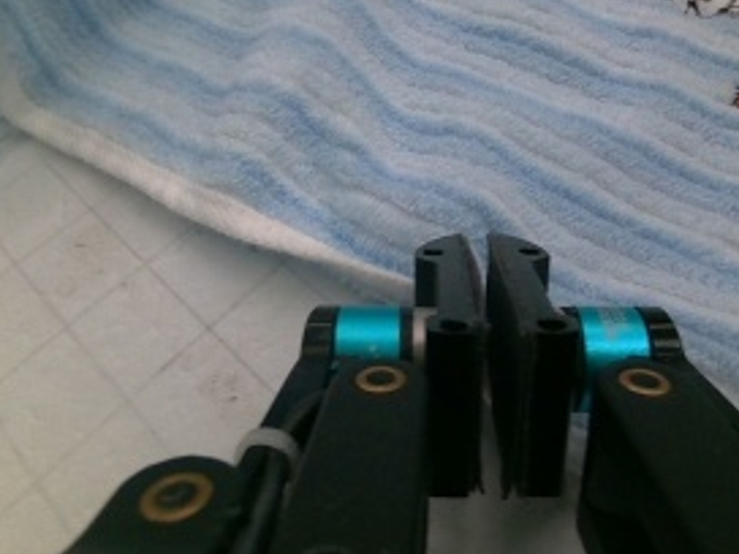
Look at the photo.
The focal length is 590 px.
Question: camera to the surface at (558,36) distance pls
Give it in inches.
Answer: 6.0 in

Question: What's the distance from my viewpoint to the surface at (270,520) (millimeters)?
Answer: 59 mm

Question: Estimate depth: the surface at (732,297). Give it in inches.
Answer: 4.3 in

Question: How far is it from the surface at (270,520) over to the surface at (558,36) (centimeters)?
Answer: 14.3 cm

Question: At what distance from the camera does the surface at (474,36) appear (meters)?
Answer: 0.158 m

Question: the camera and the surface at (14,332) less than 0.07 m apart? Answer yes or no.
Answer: no

